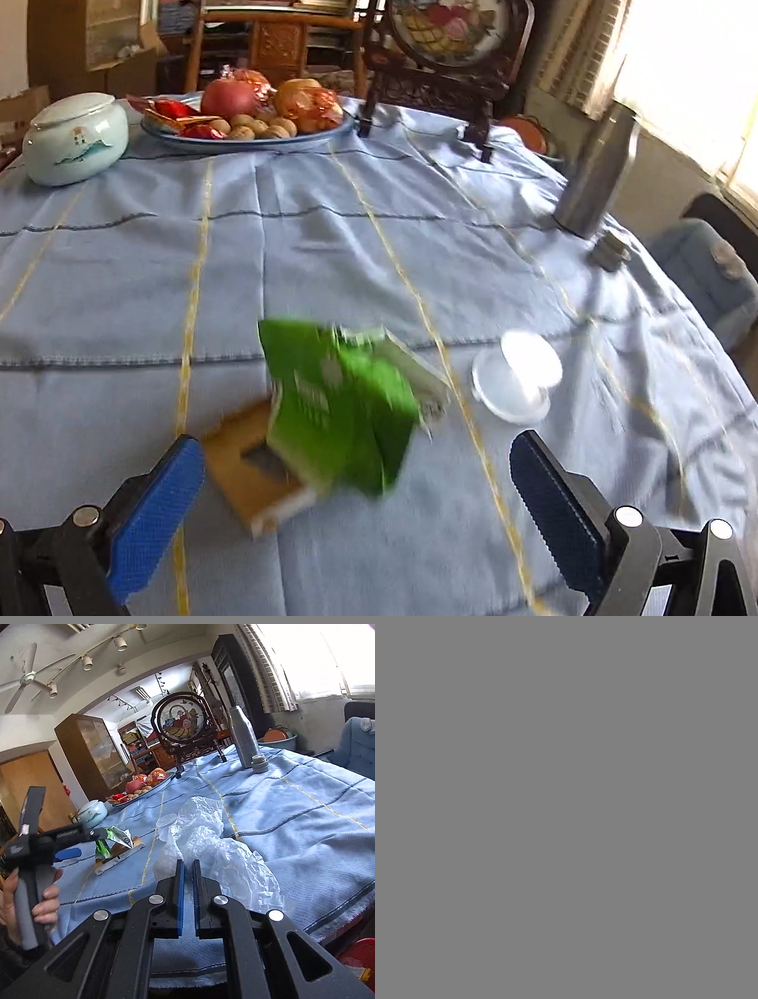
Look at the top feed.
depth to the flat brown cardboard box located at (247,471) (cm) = 15.3
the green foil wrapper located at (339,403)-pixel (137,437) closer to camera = green foil wrapper located at (339,403)
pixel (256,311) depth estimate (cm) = 23.3
